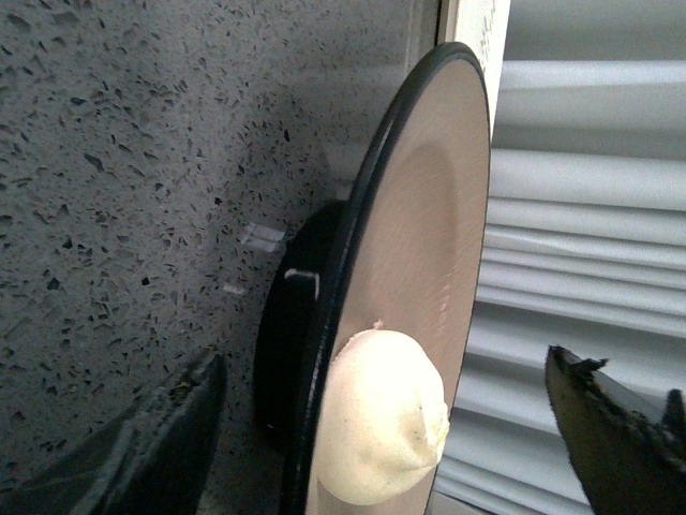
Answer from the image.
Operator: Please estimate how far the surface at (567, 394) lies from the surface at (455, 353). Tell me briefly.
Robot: Close to 17.3 cm.
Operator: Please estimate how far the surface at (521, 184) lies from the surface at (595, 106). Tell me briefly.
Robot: Close to 12.1 cm.
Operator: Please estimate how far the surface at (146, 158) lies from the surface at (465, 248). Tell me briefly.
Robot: Close to 19.0 cm.
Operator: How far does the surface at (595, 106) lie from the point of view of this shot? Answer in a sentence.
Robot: The surface at (595, 106) sits about 51.3 cm away.
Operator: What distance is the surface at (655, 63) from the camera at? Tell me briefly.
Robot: 47.7 cm.
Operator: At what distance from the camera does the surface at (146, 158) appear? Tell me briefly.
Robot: Depth: 9.2 cm.
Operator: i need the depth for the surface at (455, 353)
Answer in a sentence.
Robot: It's 26.0 cm away.
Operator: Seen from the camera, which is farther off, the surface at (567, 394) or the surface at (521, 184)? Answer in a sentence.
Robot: That's the surface at (521, 184).
